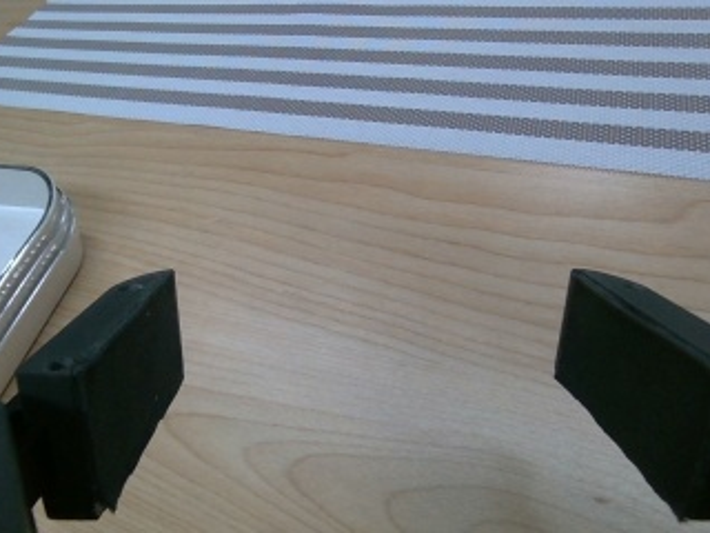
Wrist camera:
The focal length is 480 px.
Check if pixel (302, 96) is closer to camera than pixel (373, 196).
No.
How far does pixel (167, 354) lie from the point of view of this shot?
~8.6cm.
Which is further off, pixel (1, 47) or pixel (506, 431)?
Pixel (1, 47).
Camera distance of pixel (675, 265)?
~16.3cm.
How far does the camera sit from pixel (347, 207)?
~19.7cm.
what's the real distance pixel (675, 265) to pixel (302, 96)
~17.7cm.
